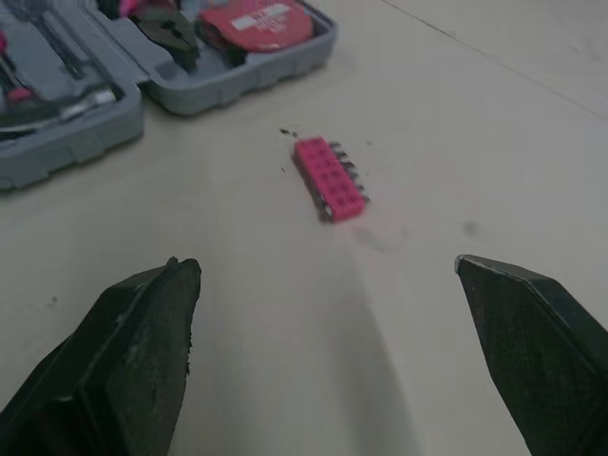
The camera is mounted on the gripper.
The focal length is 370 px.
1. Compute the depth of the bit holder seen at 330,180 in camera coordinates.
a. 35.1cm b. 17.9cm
b
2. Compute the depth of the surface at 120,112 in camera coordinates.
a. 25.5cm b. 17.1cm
b
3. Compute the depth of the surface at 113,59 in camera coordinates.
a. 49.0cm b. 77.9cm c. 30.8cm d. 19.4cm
d
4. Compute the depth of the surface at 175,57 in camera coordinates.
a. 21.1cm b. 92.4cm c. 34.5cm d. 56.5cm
a
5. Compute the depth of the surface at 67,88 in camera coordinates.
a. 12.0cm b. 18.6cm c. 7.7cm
b
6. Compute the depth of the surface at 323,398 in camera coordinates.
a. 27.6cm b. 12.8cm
b
